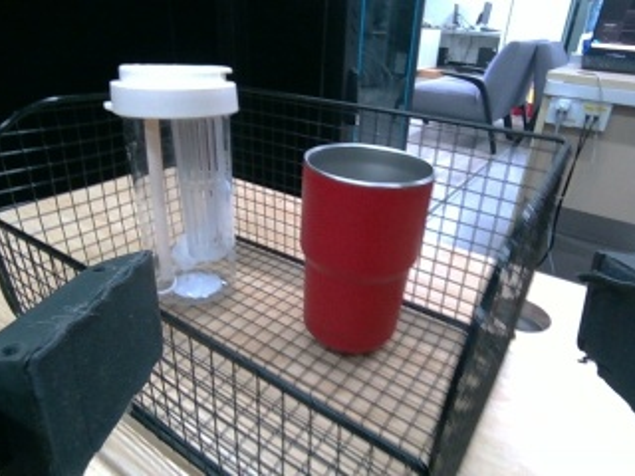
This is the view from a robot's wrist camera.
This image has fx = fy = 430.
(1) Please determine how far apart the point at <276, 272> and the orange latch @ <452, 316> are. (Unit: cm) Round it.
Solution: I don't see an orange latch.
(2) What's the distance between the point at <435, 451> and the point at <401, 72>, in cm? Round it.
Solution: I get 196 cm.
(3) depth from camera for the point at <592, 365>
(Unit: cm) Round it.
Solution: It's 32 cm away.
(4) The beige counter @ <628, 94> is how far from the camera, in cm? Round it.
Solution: It's about 122 cm away.
